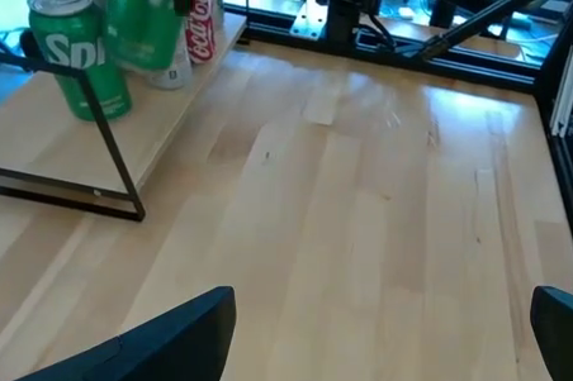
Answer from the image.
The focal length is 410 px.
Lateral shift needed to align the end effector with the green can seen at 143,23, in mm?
left by 199mm
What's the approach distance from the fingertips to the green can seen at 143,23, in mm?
approximately 335mm
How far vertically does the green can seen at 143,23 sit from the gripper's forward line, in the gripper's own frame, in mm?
up by 111mm
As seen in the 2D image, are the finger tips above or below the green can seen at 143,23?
below
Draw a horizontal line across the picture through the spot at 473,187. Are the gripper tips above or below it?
below
